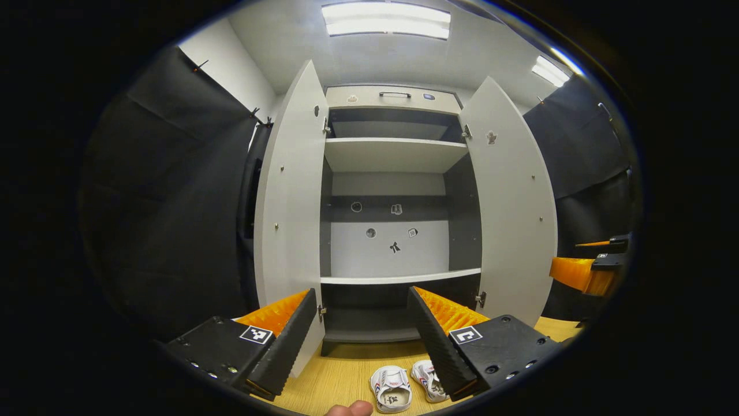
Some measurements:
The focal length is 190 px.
- Give me the range from the camera to the spot at pixel <324, 337>. I need it in centimeters. Digits only.
= 40.8
- From the camera, how far is the spot at pixel <405, 80>? I need it in centimeters. Digits only.
= 152.1
- If you measured from the camera, would the spot at pixel <410, 170> or the spot at pixel <335, 341> be closer?
= spot at pixel <335, 341>
- Distance, the spot at pixel <336, 303> to the spot at pixel <335, 341>? I need it in centimeters. Digits only.
= 26.7
- Distance from the spot at pixel <455, 91> to the spot at pixel <405, 80>? I need it in centimeters. Digits only.
= 62.2
- From this vantage point, how far off is the spot at pixel <455, 91>? I need it in centimeters. Digits only.
= 155.2
- How far is the spot at pixel <489, 144> from where the picture was taken? I need it in centimeters. Digits only.
= 40.0
- Say the depth of the spot at pixel <336, 303>. I need it in centimeters. Digits only.
= 66.5
